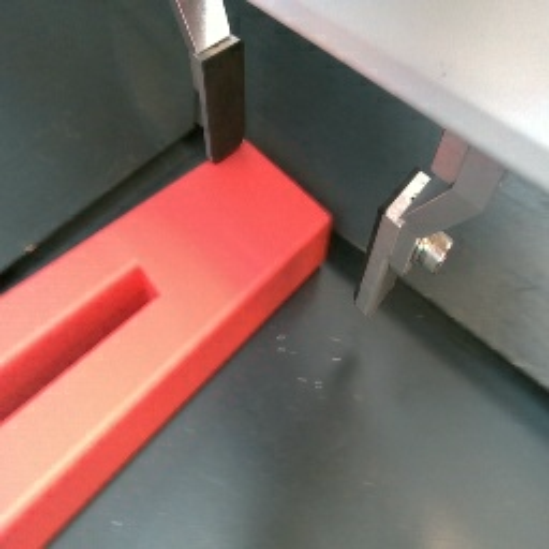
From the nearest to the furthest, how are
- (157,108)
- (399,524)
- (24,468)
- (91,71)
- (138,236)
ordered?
(24,468)
(399,524)
(138,236)
(91,71)
(157,108)

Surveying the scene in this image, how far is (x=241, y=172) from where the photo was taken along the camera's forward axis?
0.165m

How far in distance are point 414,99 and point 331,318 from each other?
0.099 meters

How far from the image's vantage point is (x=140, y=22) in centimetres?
18.5

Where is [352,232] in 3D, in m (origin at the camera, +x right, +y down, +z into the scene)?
(0.042, -0.016, 0.166)

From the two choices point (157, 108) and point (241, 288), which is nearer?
point (241, 288)

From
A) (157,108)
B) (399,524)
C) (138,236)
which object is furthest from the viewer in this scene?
(157,108)

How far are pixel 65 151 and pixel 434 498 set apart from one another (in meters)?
0.199

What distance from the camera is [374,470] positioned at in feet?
0.413

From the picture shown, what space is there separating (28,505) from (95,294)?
55 millimetres

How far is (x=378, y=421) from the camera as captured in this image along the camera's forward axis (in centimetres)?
13.5

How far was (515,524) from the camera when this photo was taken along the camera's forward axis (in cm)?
12.0

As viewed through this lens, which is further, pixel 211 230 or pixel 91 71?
pixel 91 71

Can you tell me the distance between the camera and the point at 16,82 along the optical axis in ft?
0.499

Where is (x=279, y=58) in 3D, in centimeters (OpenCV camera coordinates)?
(0.7, -9.1, 18.6)

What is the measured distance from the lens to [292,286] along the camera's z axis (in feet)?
0.511

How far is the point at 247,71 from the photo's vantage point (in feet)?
0.635

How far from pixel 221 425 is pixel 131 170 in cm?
11.8

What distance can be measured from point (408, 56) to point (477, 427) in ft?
0.397

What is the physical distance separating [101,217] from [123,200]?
14mm

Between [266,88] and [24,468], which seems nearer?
[24,468]

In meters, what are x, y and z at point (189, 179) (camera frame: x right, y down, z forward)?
(-0.037, -0.035, 0.159)

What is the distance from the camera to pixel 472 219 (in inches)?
5.73
